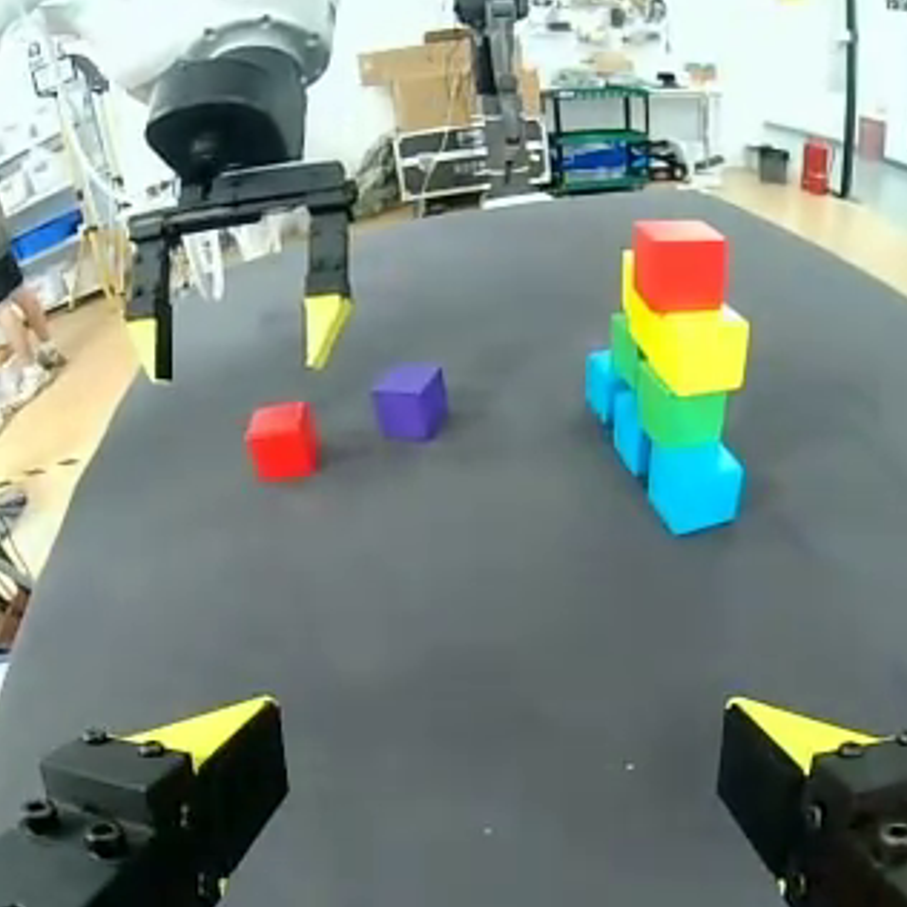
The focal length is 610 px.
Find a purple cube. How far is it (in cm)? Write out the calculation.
Pixel: (411, 394)
Edge pixels: (410, 365), (410, 437)
Size in pixels = 437 - 365 = 72 px
Actual size ≈ 3.9 cm
Depth = focal length * actual size / size in pixels = 610 * 3.9 / 72 = 33.0 cm
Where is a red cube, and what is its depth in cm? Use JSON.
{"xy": [285, 452], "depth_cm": 29.9}
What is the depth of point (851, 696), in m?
0.185
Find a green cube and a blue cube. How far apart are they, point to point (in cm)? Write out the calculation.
Green cube: pixel (673, 417), depth ≈ 24.1 cm
Blue cube: pixel (693, 489), depth ≈ 24.4 cm
Gap in the image plane ≈ 3.1 cm
Depth gap = 24.4 - 24.1 = 0.3 cm
Distance = sqrt(gap in the image plane^2 + depth gap^2) = sqrt(3.1^2 + 0.3^2) = 3.1 cm
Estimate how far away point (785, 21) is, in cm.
323.1
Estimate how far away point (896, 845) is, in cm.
5.2
